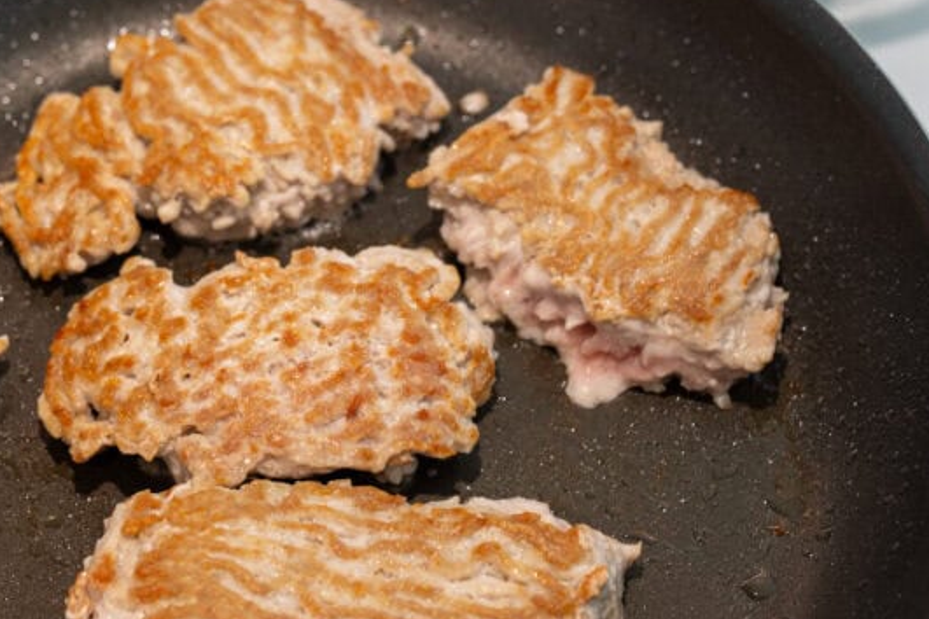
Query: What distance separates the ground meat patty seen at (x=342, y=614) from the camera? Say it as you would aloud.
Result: fifty-six centimetres
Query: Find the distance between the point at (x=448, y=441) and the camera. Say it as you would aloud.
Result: fifty-nine centimetres
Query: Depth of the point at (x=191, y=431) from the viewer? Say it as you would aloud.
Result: sixty centimetres
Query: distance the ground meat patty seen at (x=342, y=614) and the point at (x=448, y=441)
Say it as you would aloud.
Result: five centimetres
